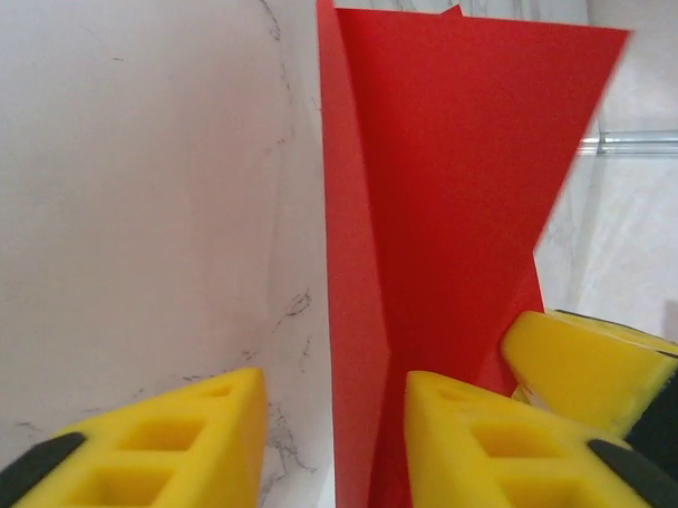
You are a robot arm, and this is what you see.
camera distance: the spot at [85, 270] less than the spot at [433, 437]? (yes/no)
No

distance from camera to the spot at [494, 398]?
8 cm

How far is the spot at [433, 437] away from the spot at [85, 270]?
8 cm

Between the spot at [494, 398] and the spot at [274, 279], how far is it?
9 cm

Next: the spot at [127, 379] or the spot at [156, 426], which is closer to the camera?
The spot at [156, 426]

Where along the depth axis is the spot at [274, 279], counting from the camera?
15 cm

